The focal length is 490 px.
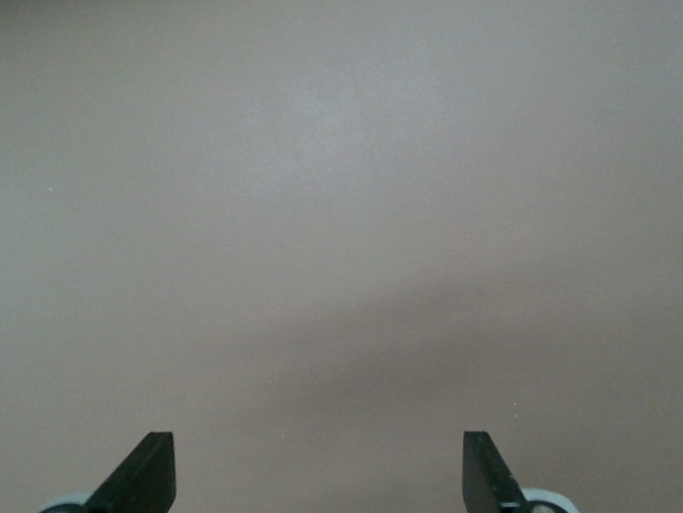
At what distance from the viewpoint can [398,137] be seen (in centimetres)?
55.5

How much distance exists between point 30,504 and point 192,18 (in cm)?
63.8

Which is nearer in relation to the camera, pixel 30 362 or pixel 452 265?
pixel 452 265

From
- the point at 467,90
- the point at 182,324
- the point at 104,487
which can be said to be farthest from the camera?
the point at 182,324

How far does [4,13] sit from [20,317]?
355mm

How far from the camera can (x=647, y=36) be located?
1.730 feet

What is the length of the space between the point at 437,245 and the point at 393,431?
233 mm

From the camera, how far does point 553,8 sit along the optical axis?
1.735 feet

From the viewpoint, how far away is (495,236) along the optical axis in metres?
0.563

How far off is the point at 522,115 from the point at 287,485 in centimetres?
52.6

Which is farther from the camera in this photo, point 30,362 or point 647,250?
point 30,362

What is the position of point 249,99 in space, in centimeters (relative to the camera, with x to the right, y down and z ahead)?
(-10.5, -17.9, 55.8)

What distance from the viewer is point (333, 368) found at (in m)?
0.592

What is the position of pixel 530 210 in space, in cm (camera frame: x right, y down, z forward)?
(21.8, -5.3, 55.7)

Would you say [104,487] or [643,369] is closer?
[104,487]

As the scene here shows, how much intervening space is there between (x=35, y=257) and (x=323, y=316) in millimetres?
355

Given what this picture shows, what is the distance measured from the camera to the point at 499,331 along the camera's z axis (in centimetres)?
57.6

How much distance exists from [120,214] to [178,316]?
139 mm

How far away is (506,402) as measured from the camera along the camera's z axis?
58.6 centimetres

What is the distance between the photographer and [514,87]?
0.542 metres

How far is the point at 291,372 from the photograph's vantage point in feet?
1.952

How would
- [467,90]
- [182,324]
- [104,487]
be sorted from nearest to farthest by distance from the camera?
1. [104,487]
2. [467,90]
3. [182,324]

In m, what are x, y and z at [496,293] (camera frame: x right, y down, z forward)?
(0.183, 0.044, 0.571)
